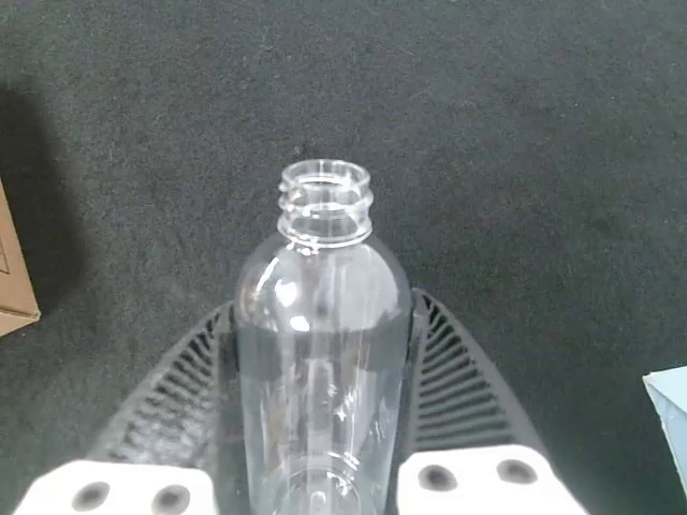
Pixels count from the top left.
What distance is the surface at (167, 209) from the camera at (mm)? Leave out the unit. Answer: 238
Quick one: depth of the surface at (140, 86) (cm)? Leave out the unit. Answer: 26.1
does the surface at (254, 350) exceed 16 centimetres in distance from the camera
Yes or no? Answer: No
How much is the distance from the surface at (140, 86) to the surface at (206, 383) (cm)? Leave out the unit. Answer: 21.2
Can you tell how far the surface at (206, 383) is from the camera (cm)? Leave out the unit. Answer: 10.1
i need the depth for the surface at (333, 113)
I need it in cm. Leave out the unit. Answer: 25.0
